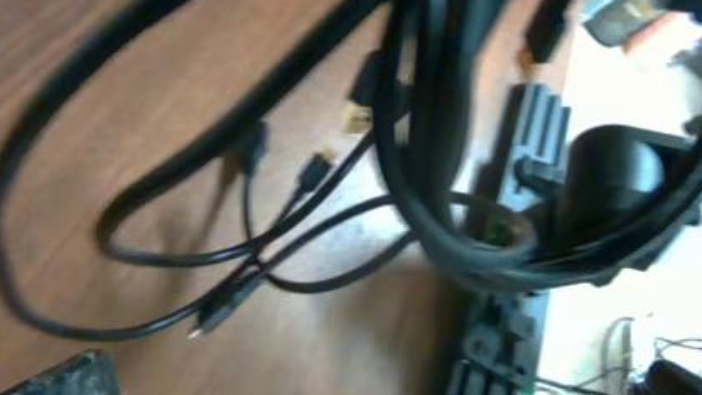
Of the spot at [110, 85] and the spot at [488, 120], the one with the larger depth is the spot at [488, 120].
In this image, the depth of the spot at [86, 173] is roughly 0.342 m.
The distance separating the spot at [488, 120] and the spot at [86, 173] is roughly 0.344 m.
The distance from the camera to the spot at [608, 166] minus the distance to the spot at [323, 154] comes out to -0.099 m.
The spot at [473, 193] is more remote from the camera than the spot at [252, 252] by 0.105 m.
